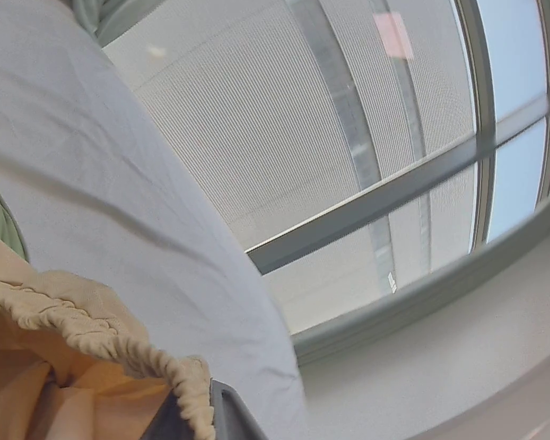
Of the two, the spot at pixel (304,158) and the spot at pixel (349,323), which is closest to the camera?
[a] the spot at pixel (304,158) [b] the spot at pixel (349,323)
[a]
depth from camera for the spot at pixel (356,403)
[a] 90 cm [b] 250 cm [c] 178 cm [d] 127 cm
[c]
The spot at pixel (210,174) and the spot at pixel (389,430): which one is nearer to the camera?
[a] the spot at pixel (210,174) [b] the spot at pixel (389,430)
[a]
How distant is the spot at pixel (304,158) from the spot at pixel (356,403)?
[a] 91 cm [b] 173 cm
[b]
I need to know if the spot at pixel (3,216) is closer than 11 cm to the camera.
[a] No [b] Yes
[a]
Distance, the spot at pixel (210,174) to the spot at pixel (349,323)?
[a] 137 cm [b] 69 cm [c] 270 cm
[a]
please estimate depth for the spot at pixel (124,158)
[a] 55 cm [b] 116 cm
[a]
